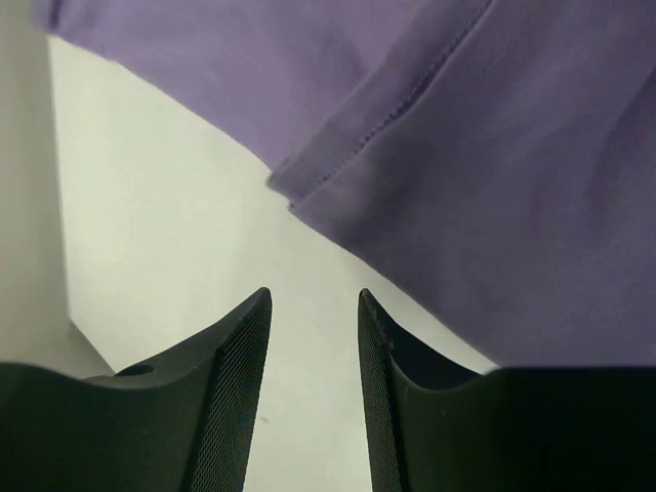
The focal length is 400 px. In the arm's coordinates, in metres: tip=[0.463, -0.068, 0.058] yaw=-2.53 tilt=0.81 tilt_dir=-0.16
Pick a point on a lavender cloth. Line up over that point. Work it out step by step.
Lavender cloth: pixel (465, 142)
Where the gripper would land: (372, 261)
Error right in the picture ≈ 0.040 m
Error up in the picture ≈ 0.055 m
Picture right, in the arm's axes = (cos(yaw), sin(yaw)) = (cos(-2.53), sin(-2.53)) = (-0.819, -0.574)
Picture up, in the arm's axes = (-sin(yaw), cos(yaw)) = (0.574, -0.819)
Move = error right · picture right + error up · picture up = 0.040 · (-0.819, -0.574) + 0.055 · (0.574, -0.819) = (-0.001, -0.068) m
Goal = tip + move = (0.463, -0.068) + (-0.001, -0.068) = (0.462, -0.136) m
Distance to move = √((-0.001)² + (-0.068)²) = 0.068 m
Lined up before moving (within 0.02 m)? 0.068 ≥ 0.02, so no
